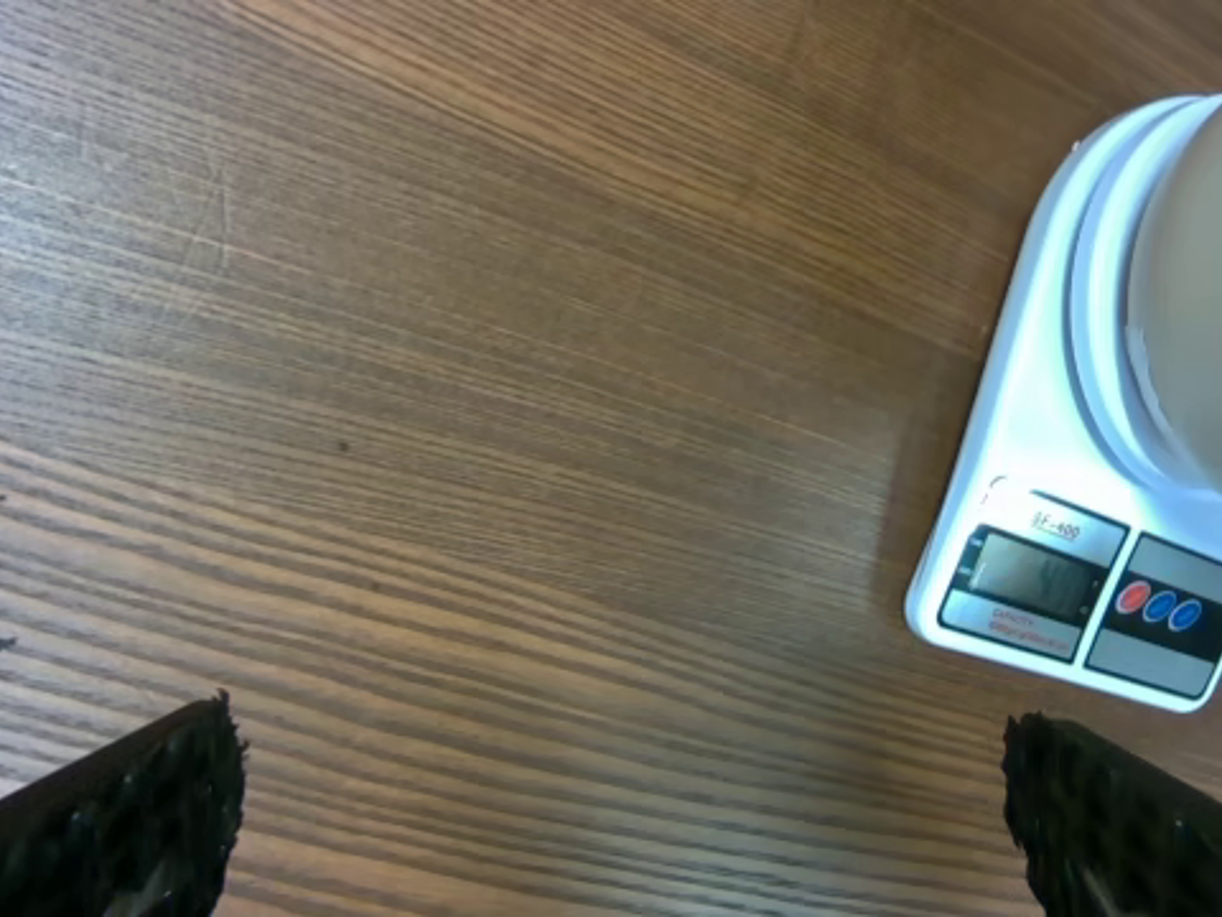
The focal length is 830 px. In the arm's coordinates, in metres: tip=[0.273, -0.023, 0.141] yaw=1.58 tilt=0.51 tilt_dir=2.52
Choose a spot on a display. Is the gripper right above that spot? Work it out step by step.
Display: at (1024, 574)
Where the gripper would land: (472, 550)
Error right in the picture ≈ 0.188 m
Error up in the picture ≈ -0.014 m
Picture right, in the arm's axes = (cos(yaw), sin(yaw)) = (cos(1.58), sin(1.58)) = (-0.009, 1.000)
Picture up, in the arm's axes = (-sin(yaw), cos(yaw)) = (-1.000, -0.009)
Move = error right · picture right + error up · picture up = 0.188 · (-0.009, 1.000) + (-0.014) · (-1.000, -0.009) = (0.012, 0.188) m
Goal = tip + move = (0.273, -0.023) + (0.012, 0.188) = (0.285, 0.165) m
Distance to move = √(0.012² + 0.188²) = 0.188 m
Lined up (within 0.02 m)? 0.188 ≥ 0.02, so no
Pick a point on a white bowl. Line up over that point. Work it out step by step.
White bowl: at (1215, 334)
Where the gripper would land: (472, 550)
Error right in the picture ≈ 0.192 m
Error up in the picture ≈ 0.063 m
Picture right, in the arm's axes = (cos(yaw), sin(yaw)) = (cos(1.58), sin(1.58)) = (-0.009, 1.000)
Picture up, in the arm's axes = (-sin(yaw), cos(yaw)) = (-1.000, -0.009)
Move = error right · picture right + error up · picture up = 0.192 · (-0.009, 1.000) + 0.063 · (-1.000, -0.009) = (-0.065, 0.191) m
Goal = tip + move = (0.273, -0.023) + (-0.065, 0.191) = (0.208, 0.168) m
Distance to move = √((-0.065)² + 0.191²) = 0.202 m
Lined up before moving (within 0.02 m)? 0.202 ≥ 0.02, so no
